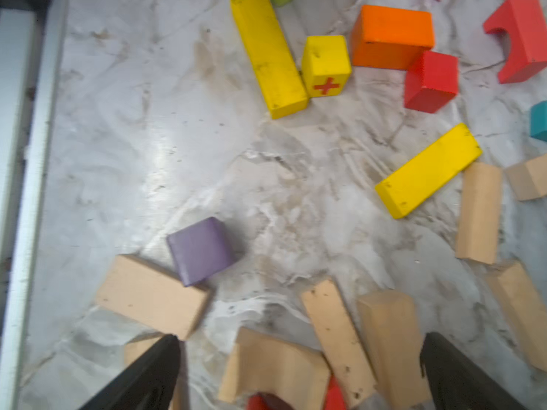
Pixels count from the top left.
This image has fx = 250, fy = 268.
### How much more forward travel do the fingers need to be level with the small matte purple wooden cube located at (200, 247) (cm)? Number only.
5.8

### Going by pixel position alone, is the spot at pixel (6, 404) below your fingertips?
yes

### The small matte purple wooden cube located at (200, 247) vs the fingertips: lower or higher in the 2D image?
higher

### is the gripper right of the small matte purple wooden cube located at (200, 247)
yes

